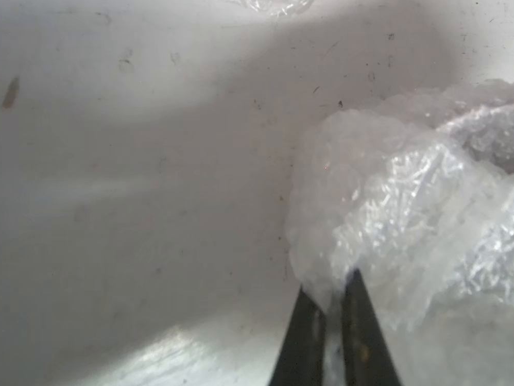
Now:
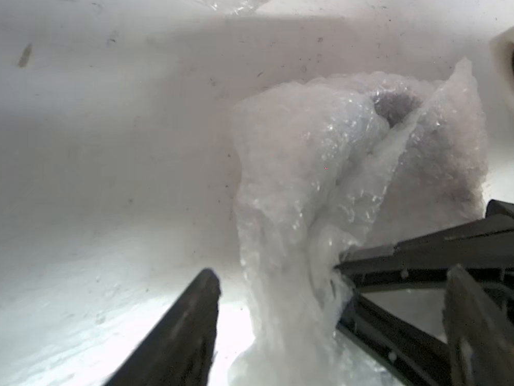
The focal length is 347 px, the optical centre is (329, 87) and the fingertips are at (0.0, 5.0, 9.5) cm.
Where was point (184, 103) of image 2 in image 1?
[221, 138]
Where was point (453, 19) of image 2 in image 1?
out of view
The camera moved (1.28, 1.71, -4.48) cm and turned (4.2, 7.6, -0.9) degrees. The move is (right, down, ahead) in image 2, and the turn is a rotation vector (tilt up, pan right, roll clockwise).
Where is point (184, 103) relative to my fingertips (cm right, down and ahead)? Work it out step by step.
Match in image 1: (221, 138)
Lens distortion: small
With the camera's turn undone = (221, 138) rotated by (-4.2, -7.6, 0.9) degrees = (165, 166)
Shift in y = 166 - 103 = 63 px
Pixels from centre = 166 - 87 = 79 px
Depth = (focal length * move down - pixels from centre * move ahead) / shift = (347 * 1.71 - 79 * (-4.48)) / 63 = (593.37 - (-353.92)) / 63 = 947.29 / 63 = 15.0 cm
Right of the camera = (x - centre x) * depth / focal length = (184 - 329) * 15.0 / 347 = -6.3 cm
Down from the camera = (y - centre y) * depth / focal length = (103 - 87) * 15.0 / 347 = 0.7 cm
From the fingertips = (right, down, depth) - fingertips = (-6.3, 0.7, 15.0) - (0.0, 5.0, 9.5) = (-6.3, -4.3, 5.5) cm
Would the fingertips close on that exact spot? no
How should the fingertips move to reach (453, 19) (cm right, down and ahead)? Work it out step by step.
Match in image 1: out of view, so can't triangulate
Depth by eye ≈ 30.4 cm
Right of the camera ≈ 10.9 cm
Down from the camera ≈ -5.6 cm
From the fingertips = (right, down, depth) - fingertips = (10.9, -5.6, 30.4) - (0.0, 5.0, 9.5) = (10.9, -10.6, 20.9) cm
Would the fingertips close on that exact spot? no
